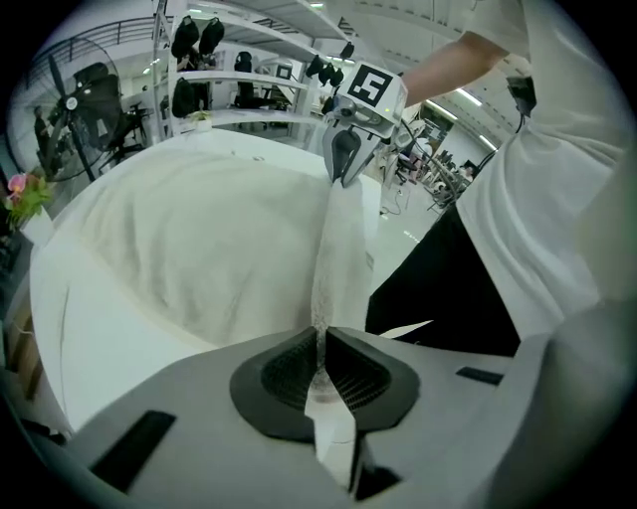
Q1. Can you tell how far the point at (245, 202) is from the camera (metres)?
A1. 0.20m

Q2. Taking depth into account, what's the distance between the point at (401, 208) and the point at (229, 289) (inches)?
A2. 101in

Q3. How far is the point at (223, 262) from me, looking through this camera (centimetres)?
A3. 14cm

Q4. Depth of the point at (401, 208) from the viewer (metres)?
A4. 2.14m

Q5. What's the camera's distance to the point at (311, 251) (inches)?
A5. 7in

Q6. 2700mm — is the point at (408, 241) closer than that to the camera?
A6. yep

